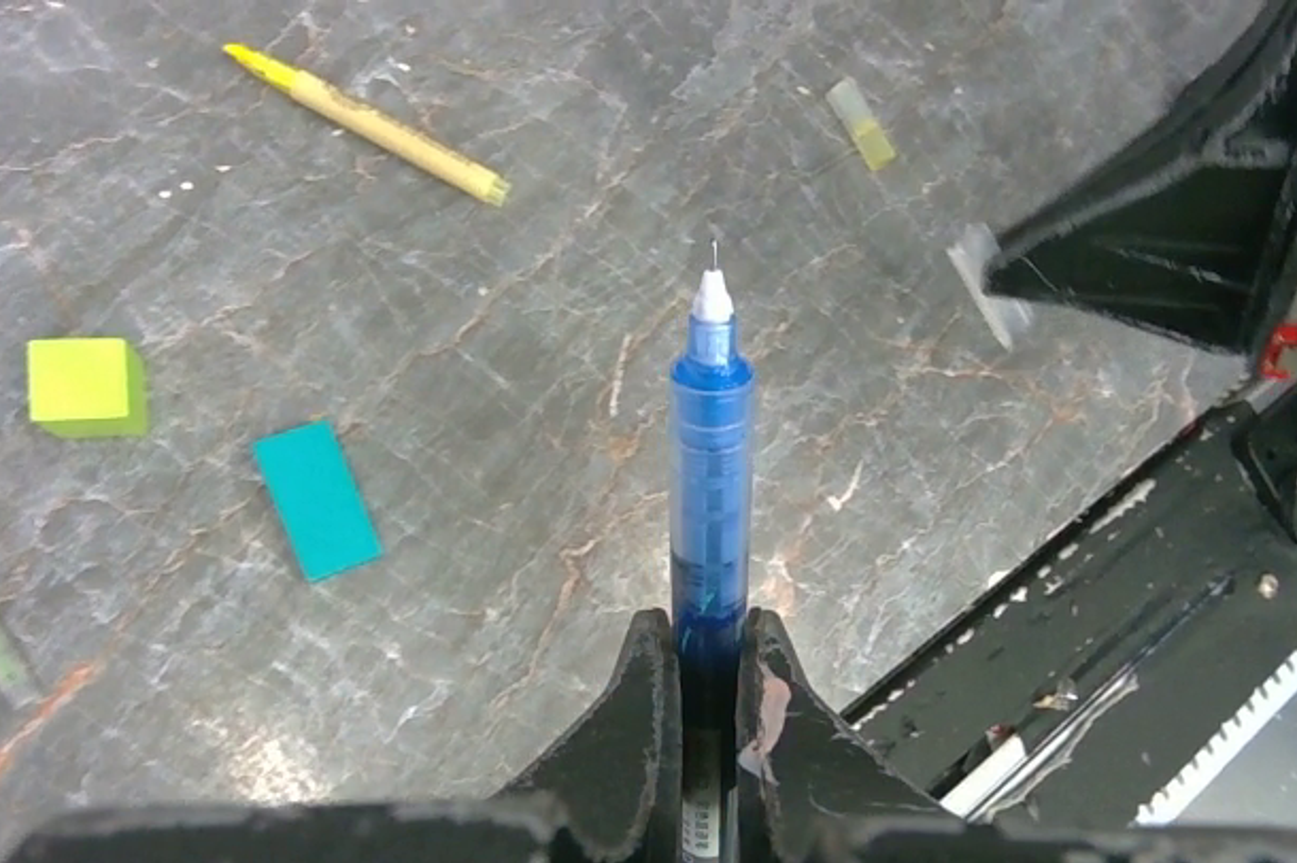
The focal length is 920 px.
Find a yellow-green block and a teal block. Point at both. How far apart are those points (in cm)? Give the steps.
Yellow-green block: at (90, 394), depth ~ 27.4 cm
Teal block: at (302, 462), depth ~ 30.2 cm
Difference in the image plane ~ 5.5 cm
Depth difference = 30.2 - 27.4 = 2.8 cm
Distance = sqrt(difference in the image plane**2 + depth difference**2) = sqrt(5.5**2 + 2.8**2) = 6.2 cm
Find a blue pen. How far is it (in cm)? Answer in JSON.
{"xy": [709, 509], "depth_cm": 10.7}
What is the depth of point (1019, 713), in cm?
39.0
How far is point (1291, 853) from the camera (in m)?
0.035
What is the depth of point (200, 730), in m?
0.294
